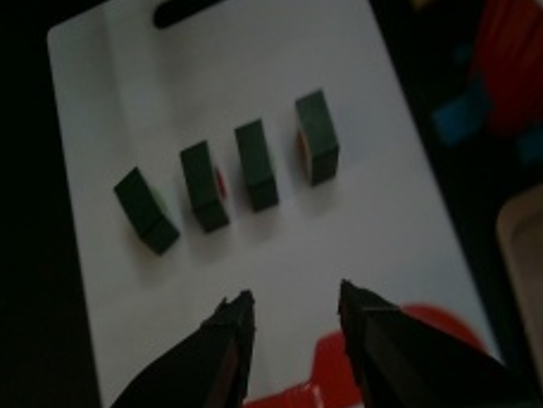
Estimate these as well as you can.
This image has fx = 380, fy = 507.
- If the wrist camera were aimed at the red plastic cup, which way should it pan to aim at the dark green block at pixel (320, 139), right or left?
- left
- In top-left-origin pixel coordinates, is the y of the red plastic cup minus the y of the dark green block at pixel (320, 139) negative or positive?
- negative
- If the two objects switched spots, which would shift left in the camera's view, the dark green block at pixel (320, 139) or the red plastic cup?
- the red plastic cup
